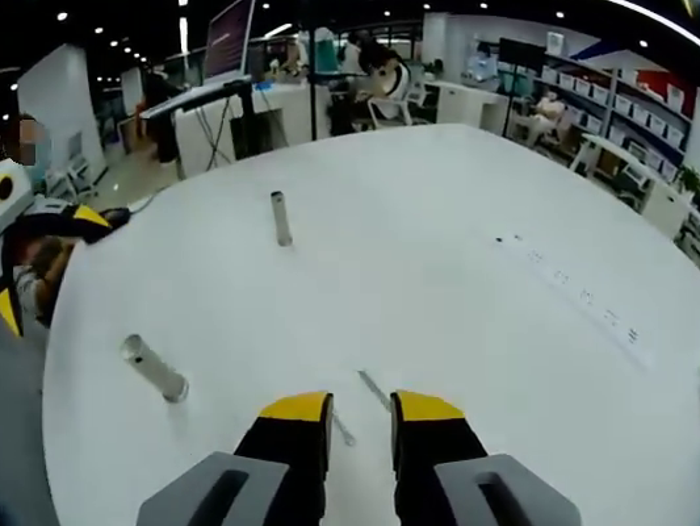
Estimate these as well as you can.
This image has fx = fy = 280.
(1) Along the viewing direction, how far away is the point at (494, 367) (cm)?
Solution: 18.8
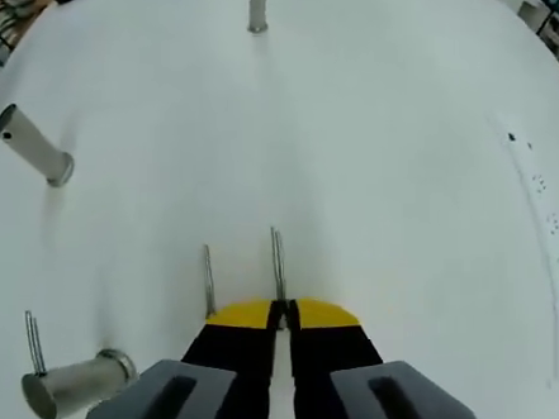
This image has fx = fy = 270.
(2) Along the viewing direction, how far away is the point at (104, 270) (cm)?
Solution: 12.3
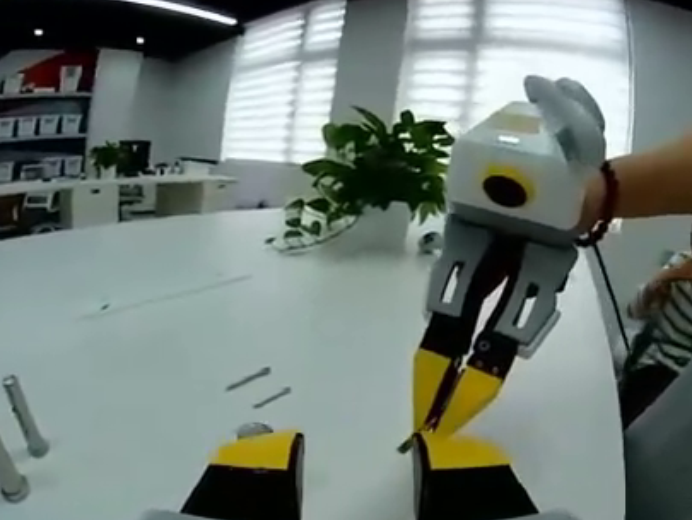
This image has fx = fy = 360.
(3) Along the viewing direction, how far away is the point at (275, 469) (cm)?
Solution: 7.8
